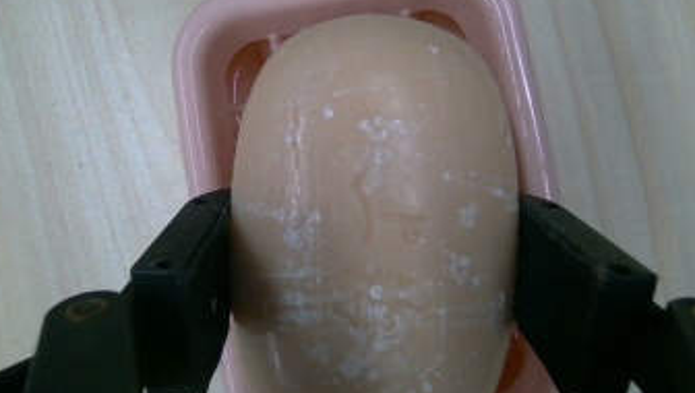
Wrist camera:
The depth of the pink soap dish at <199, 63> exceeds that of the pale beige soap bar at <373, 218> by 3.5 centimetres.
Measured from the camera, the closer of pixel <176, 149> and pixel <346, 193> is pixel <346, 193>.
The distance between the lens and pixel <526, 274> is 8.3 centimetres.
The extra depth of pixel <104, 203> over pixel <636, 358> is 6.9 centimetres.
